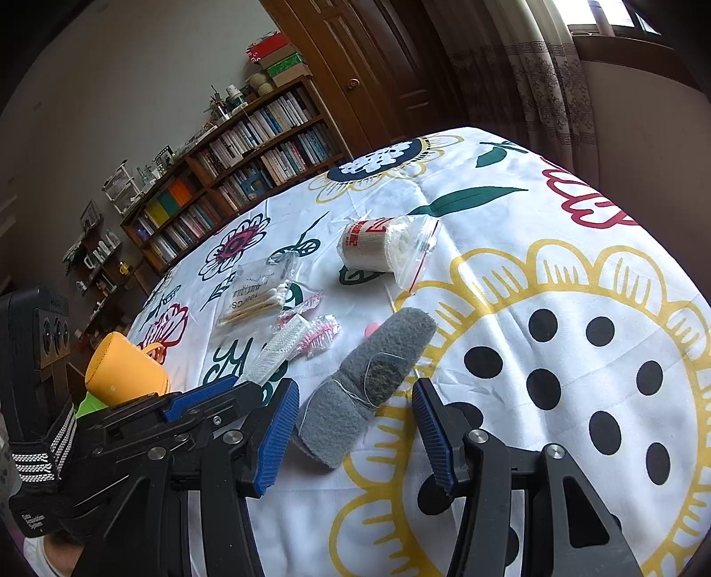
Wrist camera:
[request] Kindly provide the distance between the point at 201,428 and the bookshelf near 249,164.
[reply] ~163.0 cm
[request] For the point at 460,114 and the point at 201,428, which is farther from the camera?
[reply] the point at 460,114
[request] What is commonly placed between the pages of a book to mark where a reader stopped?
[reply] A bookmark
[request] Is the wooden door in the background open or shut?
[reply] Shut
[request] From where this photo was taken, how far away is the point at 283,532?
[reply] ~10.1 cm
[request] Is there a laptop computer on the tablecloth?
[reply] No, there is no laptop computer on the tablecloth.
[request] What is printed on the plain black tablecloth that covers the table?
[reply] The tablecloth is not plain black; it is white with a colourful pattern of flowers and leaves.
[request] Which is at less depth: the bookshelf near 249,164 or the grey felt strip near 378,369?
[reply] the grey felt strip
